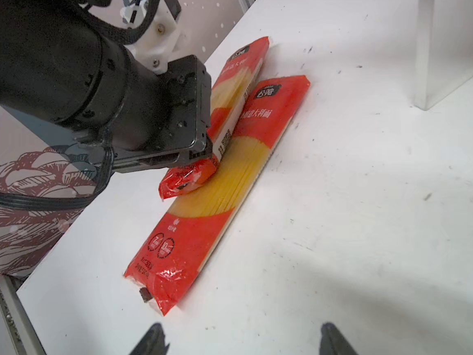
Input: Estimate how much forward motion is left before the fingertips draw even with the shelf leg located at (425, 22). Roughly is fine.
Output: 7 in.
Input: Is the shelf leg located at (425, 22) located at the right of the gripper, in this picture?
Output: Yep.
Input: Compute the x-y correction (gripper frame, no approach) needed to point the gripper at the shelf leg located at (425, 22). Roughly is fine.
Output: Right by 6 in / up by 4 in.
